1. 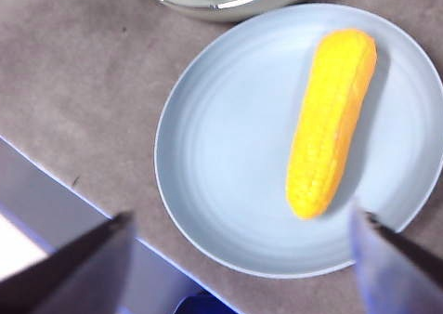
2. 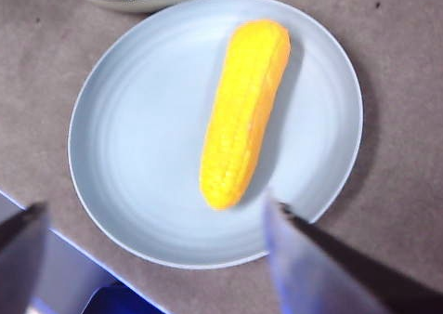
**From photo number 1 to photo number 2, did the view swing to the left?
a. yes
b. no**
b

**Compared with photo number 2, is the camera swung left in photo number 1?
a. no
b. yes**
b

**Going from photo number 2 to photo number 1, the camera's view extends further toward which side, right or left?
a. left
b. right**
a

